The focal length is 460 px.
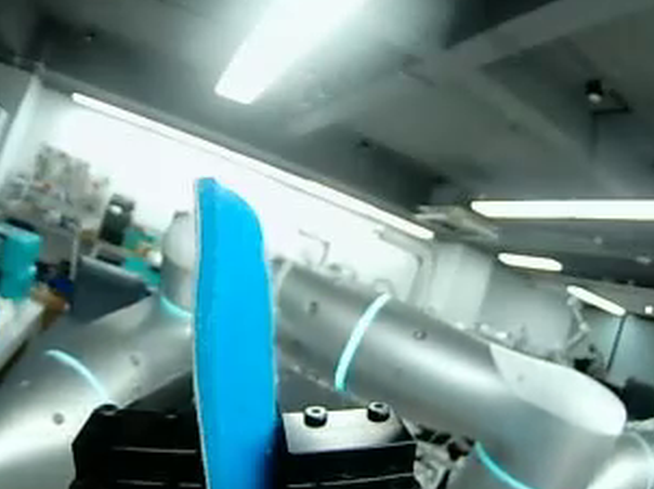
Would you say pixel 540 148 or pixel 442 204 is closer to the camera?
pixel 540 148

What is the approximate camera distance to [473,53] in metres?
2.50

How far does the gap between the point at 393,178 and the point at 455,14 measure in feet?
9.48

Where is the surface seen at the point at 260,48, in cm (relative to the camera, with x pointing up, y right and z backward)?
(111.8, -35.1, -243.0)

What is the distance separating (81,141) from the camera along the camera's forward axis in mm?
4567

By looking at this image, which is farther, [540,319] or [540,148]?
[540,319]

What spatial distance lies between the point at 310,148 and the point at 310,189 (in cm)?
49.7

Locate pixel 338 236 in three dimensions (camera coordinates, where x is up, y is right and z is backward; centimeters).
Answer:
(8.7, 14.2, -537.7)

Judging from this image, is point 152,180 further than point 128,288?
Yes

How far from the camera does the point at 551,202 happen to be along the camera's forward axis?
12.598 ft

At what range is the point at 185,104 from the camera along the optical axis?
15.028ft

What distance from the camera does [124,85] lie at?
4353 millimetres

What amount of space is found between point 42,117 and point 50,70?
623 mm

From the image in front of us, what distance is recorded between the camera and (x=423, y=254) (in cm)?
557.7

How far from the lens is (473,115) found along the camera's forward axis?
142.40 inches

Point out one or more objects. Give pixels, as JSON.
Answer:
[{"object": "insole", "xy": [230, 364]}]

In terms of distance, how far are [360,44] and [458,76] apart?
76.8 centimetres

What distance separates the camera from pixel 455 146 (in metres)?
4.32
